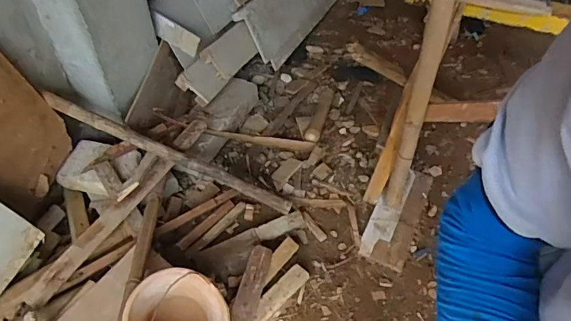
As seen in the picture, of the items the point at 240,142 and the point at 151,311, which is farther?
the point at 240,142

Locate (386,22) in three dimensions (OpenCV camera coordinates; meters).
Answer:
(0.626, -0.852, 2.656)

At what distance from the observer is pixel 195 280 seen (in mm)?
1194

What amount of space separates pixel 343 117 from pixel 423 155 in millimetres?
406

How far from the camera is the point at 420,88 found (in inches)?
52.45

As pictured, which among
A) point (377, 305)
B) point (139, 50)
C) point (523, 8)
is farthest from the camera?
point (139, 50)

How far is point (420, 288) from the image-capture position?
142.0cm

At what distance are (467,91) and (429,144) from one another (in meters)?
0.429

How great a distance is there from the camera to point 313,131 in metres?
1.895

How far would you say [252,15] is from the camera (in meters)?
2.101

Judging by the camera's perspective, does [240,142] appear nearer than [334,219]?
No

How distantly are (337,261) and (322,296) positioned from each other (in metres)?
0.145

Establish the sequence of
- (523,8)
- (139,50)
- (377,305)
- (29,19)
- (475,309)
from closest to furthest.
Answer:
(475,309) → (523,8) → (377,305) → (29,19) → (139,50)

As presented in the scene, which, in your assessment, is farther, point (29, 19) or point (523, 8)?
point (29, 19)

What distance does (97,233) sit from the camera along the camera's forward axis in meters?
1.390

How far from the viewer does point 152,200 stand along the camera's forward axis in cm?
147.5

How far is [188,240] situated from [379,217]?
702mm

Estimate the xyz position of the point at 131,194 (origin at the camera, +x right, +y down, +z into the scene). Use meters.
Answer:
(-0.513, 0.112, 1.430)

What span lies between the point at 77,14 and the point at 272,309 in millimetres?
1210

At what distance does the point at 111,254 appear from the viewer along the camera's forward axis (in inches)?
55.24

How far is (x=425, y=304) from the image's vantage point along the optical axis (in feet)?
4.566

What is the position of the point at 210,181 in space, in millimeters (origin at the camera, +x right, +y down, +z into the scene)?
(-304, 86, 1730)

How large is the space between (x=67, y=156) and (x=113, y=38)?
494 mm
